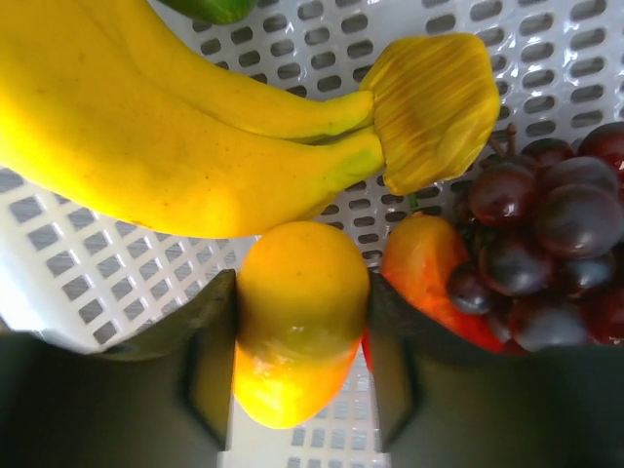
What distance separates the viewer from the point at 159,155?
10.6 centimetres

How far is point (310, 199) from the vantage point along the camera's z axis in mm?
141

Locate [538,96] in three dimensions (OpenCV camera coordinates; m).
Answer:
(0.088, -0.054, 0.148)

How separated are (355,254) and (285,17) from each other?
4.10 inches

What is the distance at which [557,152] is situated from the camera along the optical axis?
138 mm

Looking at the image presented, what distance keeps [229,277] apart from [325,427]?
0.359ft

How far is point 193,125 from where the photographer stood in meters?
0.114

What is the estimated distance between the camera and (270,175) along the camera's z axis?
0.428ft

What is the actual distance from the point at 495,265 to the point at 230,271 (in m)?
0.086

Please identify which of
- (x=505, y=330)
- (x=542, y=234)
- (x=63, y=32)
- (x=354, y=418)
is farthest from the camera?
(x=354, y=418)

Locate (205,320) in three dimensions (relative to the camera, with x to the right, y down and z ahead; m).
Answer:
(-0.026, 0.021, 0.092)

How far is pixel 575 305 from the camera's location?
0.367ft

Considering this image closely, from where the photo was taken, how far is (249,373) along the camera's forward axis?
11.6 centimetres

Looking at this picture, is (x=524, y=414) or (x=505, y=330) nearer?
(x=524, y=414)

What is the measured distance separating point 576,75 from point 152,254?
182mm

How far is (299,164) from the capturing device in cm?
13.6

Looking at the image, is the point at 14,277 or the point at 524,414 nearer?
the point at 524,414

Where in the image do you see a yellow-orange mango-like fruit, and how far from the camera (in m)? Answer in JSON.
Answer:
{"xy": [303, 293], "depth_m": 0.115}
